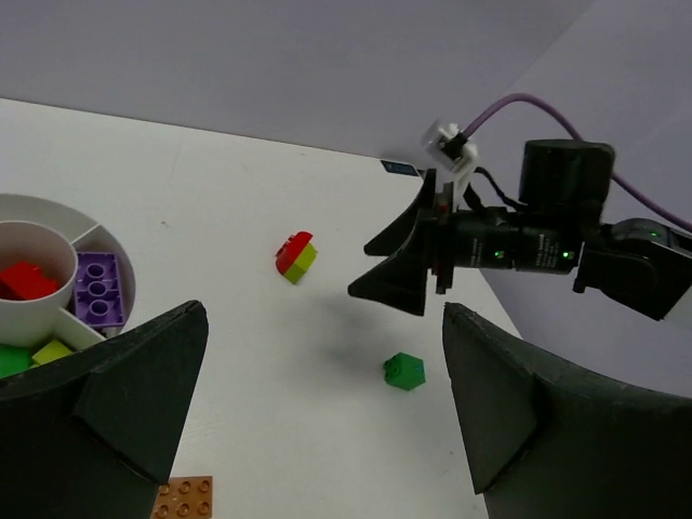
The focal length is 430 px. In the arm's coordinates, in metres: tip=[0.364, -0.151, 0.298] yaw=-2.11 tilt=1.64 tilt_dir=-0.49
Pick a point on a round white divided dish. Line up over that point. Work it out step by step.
Round white divided dish: at (47, 235)
Where the gripper would land: (127, 500)
Error right in the picture ≈ -0.122 m
Error up in the picture ≈ 0.119 m
Picture right, in the arm's axes = (cos(yaw), sin(yaw)) = (cos(-2.11), sin(-2.11)) = (-0.513, -0.858)
Picture up, in the arm's axes = (-sin(yaw), cos(yaw)) = (0.858, -0.513)
Move = error right × picture right + error up × picture up = -0.122 × (-0.513, -0.858) + 0.119 × (0.858, -0.513) = (0.165, 0.044) m
Goal = tip + move = (0.364, -0.151) + (0.165, 0.044) = (0.529, -0.107) m
Length of the move = √(0.165² + 0.044²) = 0.171 m
Lined up before the move (within 0.02 m)? 0.171 ≥ 0.02, so no
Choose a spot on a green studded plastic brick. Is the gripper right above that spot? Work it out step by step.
Green studded plastic brick: at (404, 370)
Where the gripper would land: (127, 500)
Error right in the picture ≈ 0.265 m
Error up in the picture ≈ 0.178 m
Picture right, in the arm's axes = (cos(yaw), sin(yaw)) = (cos(-2.11), sin(-2.11)) = (-0.513, -0.858)
Picture up, in the arm's axes = (-sin(yaw), cos(yaw)) = (0.858, -0.513)
Move = error right × picture right + error up × picture up = 0.265 × (-0.513, -0.858) + 0.178 × (0.858, -0.513) = (0.017, -0.319) m
Goal = tip + move = (0.364, -0.151) + (0.017, -0.319) = (0.381, -0.470) m
Length of the move = √(0.017² + (-0.319)²) = 0.319 m
Lined up (within 0.02 m)? 0.319 ≥ 0.02, so no
